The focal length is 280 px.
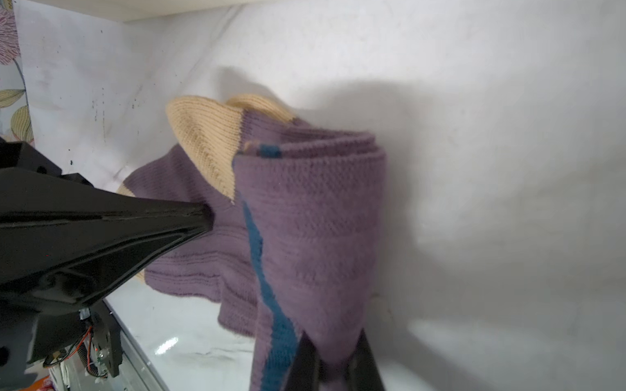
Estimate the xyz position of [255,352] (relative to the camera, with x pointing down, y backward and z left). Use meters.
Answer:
(0.048, -0.094, 0.018)

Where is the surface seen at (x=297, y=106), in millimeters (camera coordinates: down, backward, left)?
(-31, -100, 5)

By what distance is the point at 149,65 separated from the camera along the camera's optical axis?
176 mm

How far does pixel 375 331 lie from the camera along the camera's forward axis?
0.331ft

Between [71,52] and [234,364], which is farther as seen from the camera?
[71,52]

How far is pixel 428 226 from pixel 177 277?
14.6cm

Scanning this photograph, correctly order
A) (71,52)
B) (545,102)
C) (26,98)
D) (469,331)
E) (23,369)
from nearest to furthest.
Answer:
(545,102), (469,331), (23,369), (71,52), (26,98)

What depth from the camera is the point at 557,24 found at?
0.172 ft

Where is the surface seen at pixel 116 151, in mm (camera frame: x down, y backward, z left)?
(-35, -243, 165)

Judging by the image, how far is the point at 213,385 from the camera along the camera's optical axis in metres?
0.195

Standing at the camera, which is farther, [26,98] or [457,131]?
[26,98]

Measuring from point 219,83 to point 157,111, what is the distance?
0.245 feet

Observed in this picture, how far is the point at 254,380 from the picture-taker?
0.092 m

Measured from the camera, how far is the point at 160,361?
0.850 ft

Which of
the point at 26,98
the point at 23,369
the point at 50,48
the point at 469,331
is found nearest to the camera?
the point at 469,331

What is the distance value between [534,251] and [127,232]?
143mm

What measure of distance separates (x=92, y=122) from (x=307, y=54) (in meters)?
0.274

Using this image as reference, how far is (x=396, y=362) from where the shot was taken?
97 millimetres

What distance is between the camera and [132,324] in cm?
29.7

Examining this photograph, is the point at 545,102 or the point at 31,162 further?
the point at 31,162

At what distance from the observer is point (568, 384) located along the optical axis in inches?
2.56

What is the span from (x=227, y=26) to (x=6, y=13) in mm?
631
